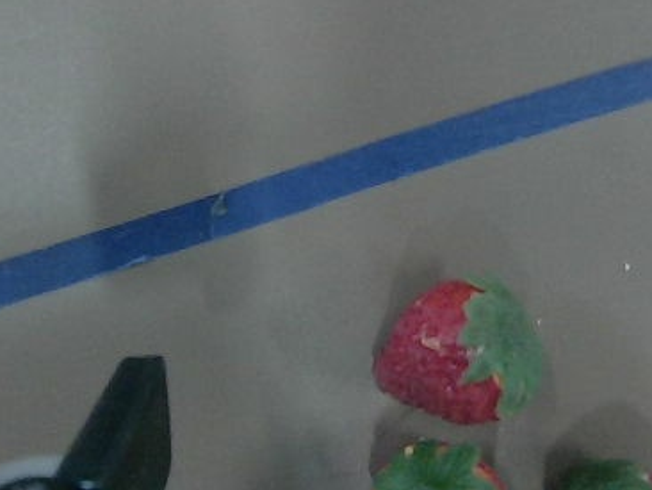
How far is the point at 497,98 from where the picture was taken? about 18.3 centimetres
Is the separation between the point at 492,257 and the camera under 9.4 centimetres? nope
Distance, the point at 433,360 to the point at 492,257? about 3.4 centimetres
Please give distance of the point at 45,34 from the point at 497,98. about 9.6 centimetres
